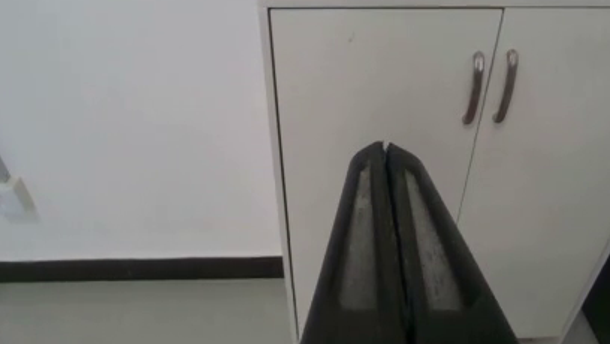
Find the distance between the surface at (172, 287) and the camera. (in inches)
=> 44.7 in
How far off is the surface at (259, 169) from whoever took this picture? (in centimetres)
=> 95.8 cm
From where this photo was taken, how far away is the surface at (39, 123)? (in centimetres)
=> 90.2 cm
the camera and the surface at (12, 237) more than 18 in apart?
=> yep
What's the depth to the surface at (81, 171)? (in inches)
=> 38.1 in
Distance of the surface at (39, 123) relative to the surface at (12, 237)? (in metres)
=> 0.322 m
